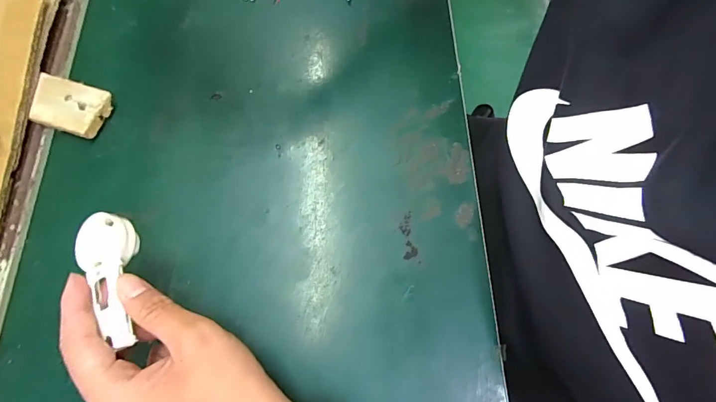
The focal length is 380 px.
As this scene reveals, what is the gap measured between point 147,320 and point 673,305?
0.285 metres

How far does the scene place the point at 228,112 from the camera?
0.373 meters

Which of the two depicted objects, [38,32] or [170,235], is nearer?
[170,235]

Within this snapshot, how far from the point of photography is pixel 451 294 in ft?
1.042

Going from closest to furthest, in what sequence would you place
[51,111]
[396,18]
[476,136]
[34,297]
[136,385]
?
[136,385]
[34,297]
[51,111]
[396,18]
[476,136]

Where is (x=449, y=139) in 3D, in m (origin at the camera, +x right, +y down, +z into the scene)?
(0.088, -0.059, 0.364)

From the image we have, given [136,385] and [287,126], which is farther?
[287,126]

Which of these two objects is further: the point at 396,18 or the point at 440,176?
the point at 396,18

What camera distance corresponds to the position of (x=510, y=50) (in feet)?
4.205

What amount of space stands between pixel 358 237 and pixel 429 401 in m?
0.139

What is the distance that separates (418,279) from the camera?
1.051 ft

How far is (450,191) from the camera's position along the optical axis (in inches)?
13.60

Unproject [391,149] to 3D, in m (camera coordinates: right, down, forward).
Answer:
(0.032, -0.049, 0.362)

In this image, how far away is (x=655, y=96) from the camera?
0.181 metres

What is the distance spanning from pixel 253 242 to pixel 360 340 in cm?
12.2

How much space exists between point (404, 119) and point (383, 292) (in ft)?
0.553

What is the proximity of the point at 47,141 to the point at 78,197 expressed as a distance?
7.6 centimetres

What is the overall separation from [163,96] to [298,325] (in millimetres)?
260

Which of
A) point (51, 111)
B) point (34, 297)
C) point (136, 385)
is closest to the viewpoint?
point (136, 385)

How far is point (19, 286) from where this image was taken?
319 millimetres

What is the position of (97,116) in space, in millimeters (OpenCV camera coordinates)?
(-244, -79, 356)

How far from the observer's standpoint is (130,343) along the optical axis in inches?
9.20

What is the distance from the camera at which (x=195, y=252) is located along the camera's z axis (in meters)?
0.320
